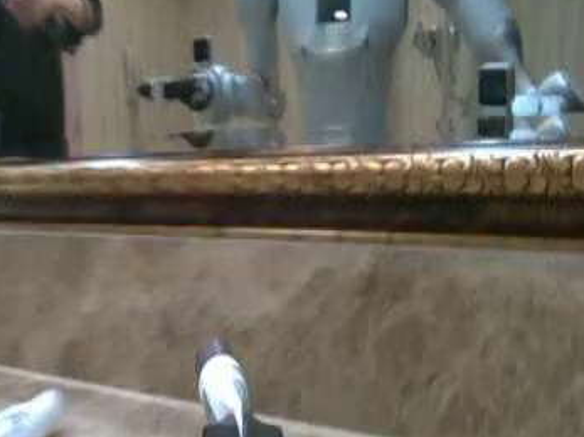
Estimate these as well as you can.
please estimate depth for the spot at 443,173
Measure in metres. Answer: The depth is 0.402 m.
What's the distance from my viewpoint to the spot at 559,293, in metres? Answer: It's 0.401 m away.
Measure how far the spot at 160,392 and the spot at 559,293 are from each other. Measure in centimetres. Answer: It's about 34.1 cm.
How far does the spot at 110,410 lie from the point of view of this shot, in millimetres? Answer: Looks like 499 mm.
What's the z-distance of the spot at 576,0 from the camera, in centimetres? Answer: 240.7 cm, roughly.
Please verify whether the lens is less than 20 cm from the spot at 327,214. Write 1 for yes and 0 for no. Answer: 0
